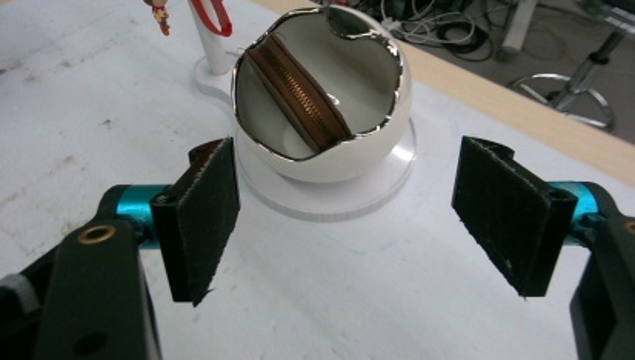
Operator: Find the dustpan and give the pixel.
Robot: Dustpan not found.
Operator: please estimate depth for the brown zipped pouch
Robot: About 20.7 cm.
